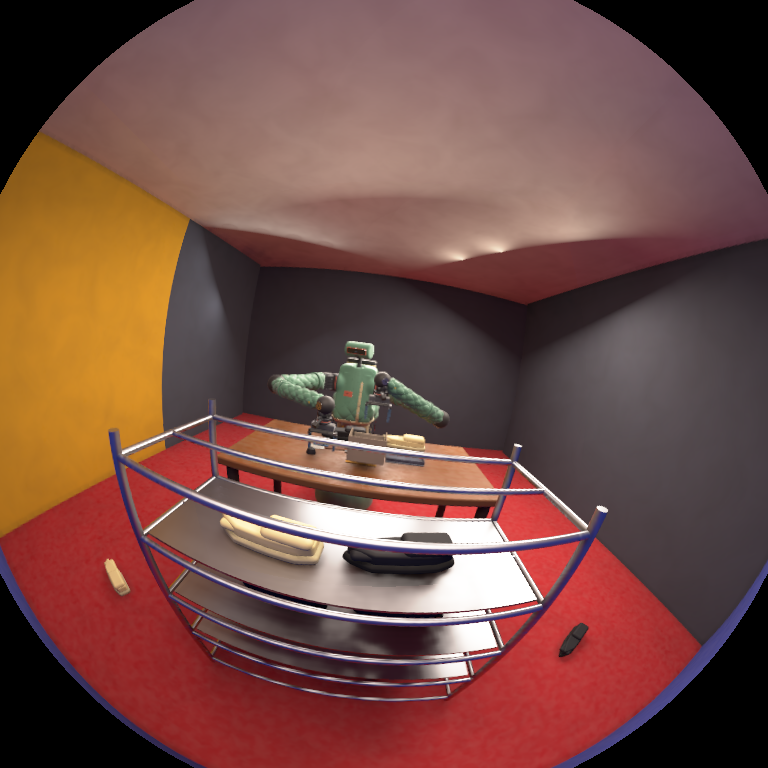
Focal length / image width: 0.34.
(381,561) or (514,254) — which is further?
(514,254)

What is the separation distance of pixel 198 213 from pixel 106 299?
1.286 metres

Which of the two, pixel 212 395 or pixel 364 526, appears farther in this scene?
pixel 212 395

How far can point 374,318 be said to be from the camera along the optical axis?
153.24 inches

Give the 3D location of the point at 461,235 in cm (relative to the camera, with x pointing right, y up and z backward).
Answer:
(73.4, 140.6, -208.9)

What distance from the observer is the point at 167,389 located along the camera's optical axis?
2.135m

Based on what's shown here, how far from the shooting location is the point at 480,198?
1.430 meters

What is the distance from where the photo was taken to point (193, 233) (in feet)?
6.466

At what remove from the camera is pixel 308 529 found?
32.8 cm

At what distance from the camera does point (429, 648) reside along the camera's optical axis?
1.412 ft

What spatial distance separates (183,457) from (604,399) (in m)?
4.424

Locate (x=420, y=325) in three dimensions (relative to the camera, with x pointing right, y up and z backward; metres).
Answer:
(0.565, 0.906, -3.899)

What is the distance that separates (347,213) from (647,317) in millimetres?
2897

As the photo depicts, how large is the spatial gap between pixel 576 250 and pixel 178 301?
4.011m

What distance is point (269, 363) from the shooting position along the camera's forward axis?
156.88 inches

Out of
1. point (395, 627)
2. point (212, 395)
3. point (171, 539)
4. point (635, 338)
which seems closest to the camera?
point (171, 539)

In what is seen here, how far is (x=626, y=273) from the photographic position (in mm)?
1577

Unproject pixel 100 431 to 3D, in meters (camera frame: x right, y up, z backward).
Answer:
(-2.420, -0.405, -1.206)

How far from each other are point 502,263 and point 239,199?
2.784m

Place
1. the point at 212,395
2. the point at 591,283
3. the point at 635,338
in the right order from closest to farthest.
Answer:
the point at 635,338, the point at 591,283, the point at 212,395

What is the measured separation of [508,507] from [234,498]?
255.2 cm

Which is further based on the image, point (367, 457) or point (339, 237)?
point (339, 237)

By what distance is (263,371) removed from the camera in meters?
4.001
